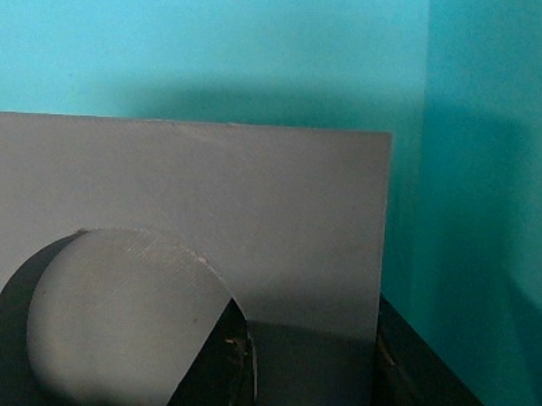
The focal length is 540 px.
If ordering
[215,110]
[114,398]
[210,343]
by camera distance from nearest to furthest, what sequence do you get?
[210,343] < [114,398] < [215,110]

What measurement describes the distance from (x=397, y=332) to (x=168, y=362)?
4.3 centimetres

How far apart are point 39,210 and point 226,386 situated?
0.146 feet

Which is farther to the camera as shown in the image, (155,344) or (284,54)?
(284,54)

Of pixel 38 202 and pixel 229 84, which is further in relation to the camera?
pixel 229 84

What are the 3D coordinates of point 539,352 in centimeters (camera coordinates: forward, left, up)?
(10.3, -5.1, -2.8)

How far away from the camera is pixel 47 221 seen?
90 mm

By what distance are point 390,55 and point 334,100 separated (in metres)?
0.028

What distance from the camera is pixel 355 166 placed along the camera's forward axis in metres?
0.086

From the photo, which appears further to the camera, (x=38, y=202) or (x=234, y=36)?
(x=234, y=36)

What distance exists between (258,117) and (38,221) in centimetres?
12.3

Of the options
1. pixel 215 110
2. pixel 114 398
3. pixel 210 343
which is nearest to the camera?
pixel 210 343

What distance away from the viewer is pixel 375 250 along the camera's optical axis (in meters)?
0.086

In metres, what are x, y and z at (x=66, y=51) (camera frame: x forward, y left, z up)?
(0.209, 0.082, 0.061)

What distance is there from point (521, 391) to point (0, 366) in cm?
10.1

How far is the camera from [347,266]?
8.6 centimetres

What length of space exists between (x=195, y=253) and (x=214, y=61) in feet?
0.439

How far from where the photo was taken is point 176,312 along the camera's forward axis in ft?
0.326

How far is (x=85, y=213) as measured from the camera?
90 mm

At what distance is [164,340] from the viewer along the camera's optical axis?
100 millimetres

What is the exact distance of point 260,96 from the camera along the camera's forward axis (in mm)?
203

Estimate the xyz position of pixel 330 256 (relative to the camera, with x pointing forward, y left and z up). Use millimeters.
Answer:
(86, -9, -8)

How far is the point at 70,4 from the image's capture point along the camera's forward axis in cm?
21.2
